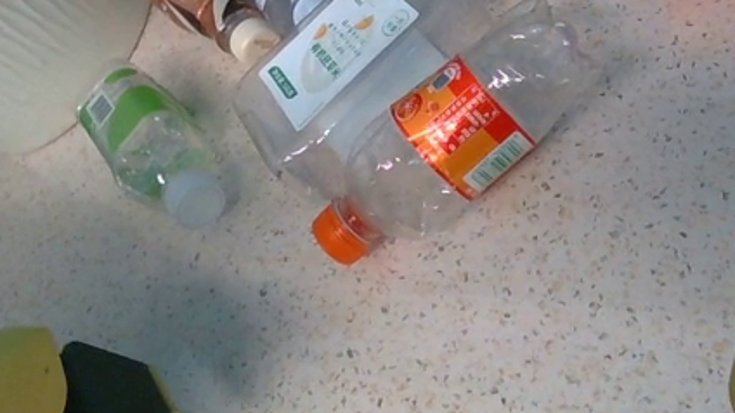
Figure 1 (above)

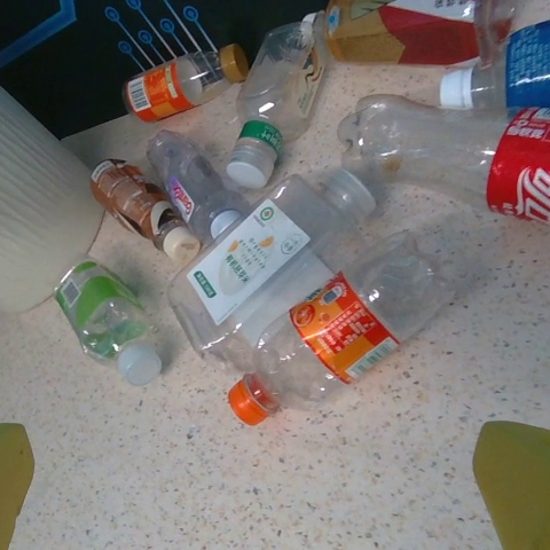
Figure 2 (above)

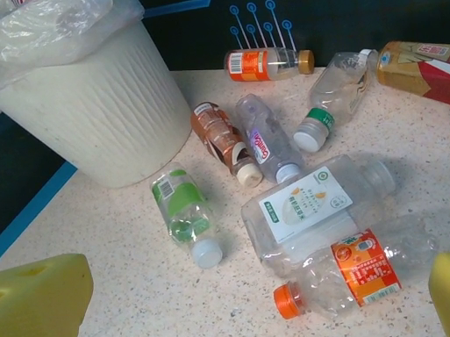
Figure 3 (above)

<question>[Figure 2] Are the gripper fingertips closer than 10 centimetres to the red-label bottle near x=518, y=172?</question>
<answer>no</answer>
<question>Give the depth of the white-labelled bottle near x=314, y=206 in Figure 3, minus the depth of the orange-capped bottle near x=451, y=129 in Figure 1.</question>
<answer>5.9 centimetres</answer>
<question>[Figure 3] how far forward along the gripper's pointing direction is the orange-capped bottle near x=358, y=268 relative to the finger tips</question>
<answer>15.0 centimetres</answer>
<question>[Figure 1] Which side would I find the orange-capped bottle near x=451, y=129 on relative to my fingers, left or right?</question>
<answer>right</answer>
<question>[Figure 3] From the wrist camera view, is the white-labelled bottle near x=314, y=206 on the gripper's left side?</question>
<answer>no</answer>
